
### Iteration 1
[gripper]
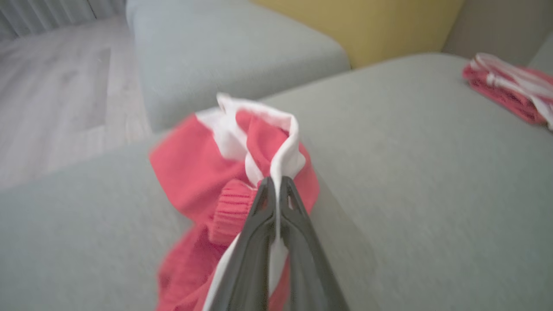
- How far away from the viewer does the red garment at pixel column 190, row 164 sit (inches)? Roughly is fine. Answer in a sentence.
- I'd estimate 7 inches.
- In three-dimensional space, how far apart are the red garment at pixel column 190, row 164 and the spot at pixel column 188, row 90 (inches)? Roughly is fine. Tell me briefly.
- 14 inches or so.
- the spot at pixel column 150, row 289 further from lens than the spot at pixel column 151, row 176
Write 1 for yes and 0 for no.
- 0

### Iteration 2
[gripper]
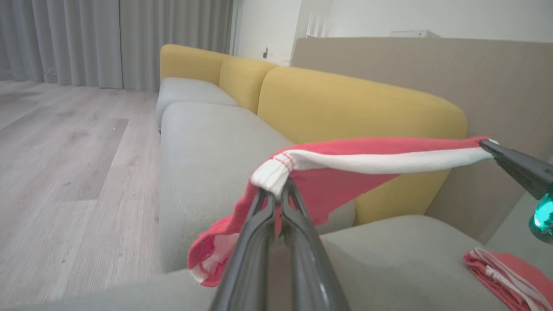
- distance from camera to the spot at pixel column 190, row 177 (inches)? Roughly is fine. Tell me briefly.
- Looks like 23 inches.
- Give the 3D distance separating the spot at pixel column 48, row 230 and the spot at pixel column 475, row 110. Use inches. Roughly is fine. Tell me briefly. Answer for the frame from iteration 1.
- Close to 22 inches.
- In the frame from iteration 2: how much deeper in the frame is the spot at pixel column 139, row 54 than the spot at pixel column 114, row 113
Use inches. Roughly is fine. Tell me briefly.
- 33 inches farther.
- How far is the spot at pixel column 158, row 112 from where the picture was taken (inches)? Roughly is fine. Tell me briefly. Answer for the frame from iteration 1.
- Somewhere near 18 inches.
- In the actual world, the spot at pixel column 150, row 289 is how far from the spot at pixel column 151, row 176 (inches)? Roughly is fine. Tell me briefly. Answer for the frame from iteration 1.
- roughly 5 inches
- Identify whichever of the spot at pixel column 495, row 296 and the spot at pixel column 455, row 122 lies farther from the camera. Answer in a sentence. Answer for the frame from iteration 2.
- The more distant is the spot at pixel column 455, row 122.
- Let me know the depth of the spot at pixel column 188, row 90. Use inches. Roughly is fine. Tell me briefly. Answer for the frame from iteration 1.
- Around 18 inches.
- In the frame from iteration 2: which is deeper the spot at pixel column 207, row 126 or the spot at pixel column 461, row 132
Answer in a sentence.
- The spot at pixel column 207, row 126 is further away.
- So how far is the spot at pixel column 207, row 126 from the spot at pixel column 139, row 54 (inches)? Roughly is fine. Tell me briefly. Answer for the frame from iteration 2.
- Looks like 109 inches.
